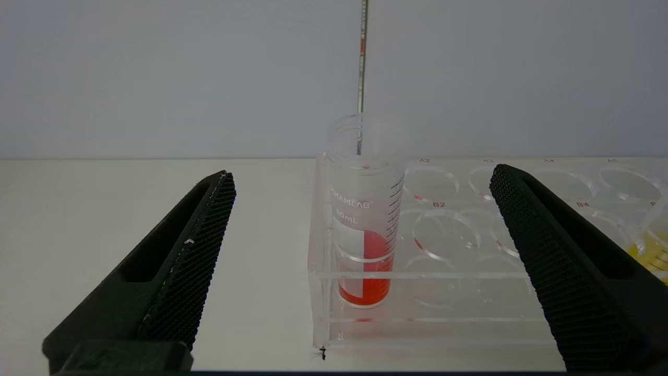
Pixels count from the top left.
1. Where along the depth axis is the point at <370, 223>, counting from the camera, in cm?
13.7 centimeters
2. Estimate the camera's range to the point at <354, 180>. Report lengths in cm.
13.0 centimeters
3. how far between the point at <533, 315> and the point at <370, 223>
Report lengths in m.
0.127 meters
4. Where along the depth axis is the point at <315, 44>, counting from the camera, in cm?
25.1 centimeters
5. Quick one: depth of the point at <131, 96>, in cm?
27.6 centimeters
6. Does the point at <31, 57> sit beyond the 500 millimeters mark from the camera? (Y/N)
N
